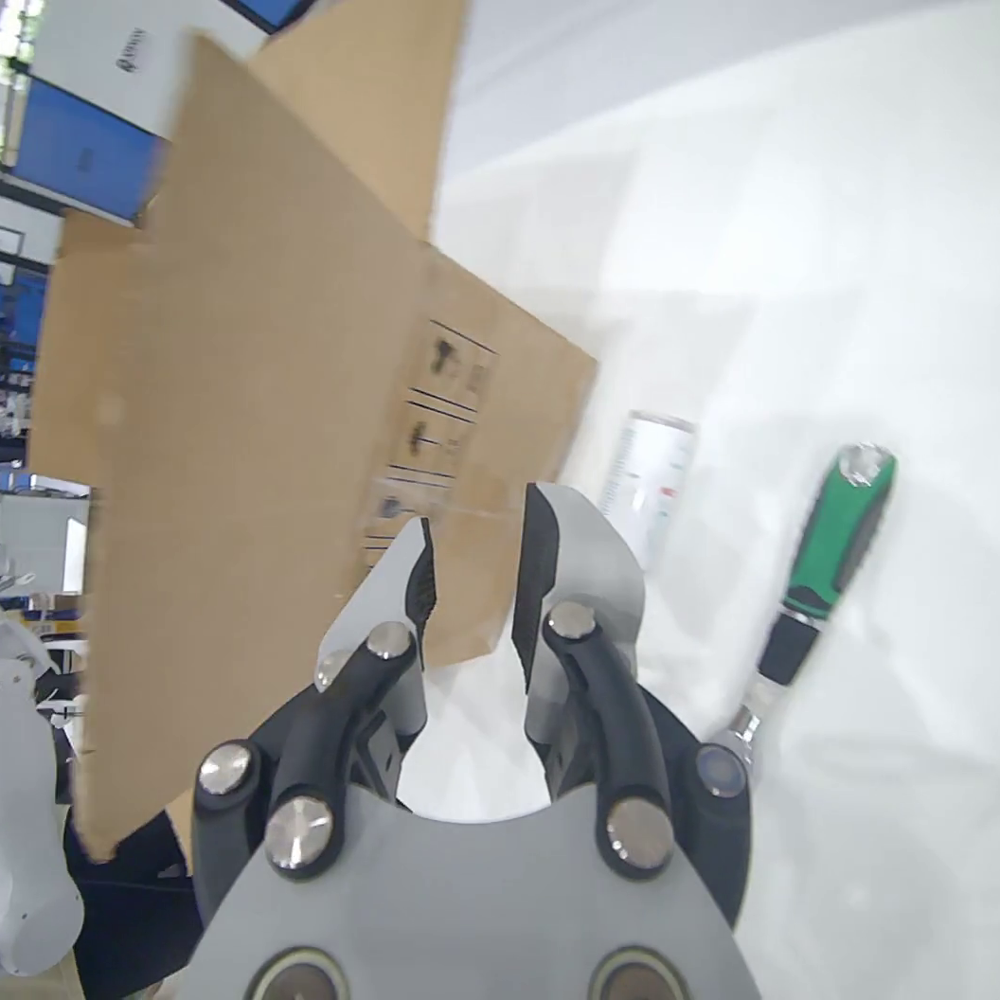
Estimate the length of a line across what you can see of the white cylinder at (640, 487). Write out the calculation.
Physical span ≈ 4.1 cm
Opposite edges: (608, 476), (675, 499)
Span in pixels = sqrt((675 - 608)^2 + (499 - 476)^2) = 71 px
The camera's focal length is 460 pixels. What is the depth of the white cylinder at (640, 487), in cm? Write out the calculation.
Depth = focal length * physical span / span in pixels = 460 * 4.1 / 71 = 26.6 cm
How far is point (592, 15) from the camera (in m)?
1.122
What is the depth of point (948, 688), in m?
0.195
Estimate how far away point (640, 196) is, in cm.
30.8
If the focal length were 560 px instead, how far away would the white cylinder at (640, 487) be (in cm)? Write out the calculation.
Depth = focal length * physical span / span in pixels = 560 * 4.1 / 71 = 32.3 cm
